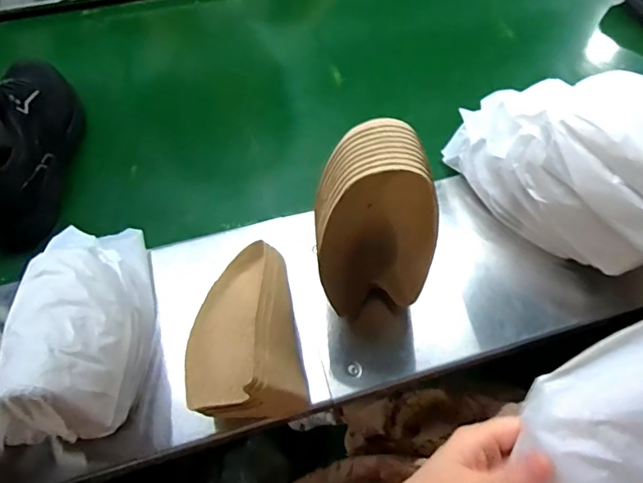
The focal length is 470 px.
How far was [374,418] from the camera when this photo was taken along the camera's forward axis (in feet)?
2.26

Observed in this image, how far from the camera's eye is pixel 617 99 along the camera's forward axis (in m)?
0.45

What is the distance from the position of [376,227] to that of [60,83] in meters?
0.55

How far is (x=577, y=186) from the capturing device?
1.539 feet

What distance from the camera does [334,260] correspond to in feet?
1.49

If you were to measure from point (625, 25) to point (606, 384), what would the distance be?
811 mm

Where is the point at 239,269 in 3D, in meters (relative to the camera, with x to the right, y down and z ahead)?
(-0.093, 0.032, 0.544)

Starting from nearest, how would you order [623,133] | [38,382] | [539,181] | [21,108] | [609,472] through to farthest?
1. [609,472]
2. [38,382]
3. [623,133]
4. [539,181]
5. [21,108]

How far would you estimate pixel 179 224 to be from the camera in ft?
1.98

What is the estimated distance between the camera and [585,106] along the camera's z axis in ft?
1.51

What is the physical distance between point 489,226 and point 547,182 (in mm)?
118

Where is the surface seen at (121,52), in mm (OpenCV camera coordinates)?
(-342, -325, 823)

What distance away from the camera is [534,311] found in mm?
524

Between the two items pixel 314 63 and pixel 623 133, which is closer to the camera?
pixel 623 133

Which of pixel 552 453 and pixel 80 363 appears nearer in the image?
pixel 552 453

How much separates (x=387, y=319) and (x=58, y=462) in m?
0.36

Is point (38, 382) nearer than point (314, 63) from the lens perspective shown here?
Yes

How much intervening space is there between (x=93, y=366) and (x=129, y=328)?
71 millimetres

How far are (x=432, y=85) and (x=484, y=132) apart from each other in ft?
0.78

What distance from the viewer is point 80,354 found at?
1.346 ft

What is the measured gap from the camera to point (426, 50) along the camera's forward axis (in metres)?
0.81

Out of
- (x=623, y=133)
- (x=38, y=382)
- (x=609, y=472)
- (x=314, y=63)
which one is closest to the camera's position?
(x=609, y=472)

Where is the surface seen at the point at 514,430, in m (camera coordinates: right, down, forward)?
(0.135, 0.132, 0.324)
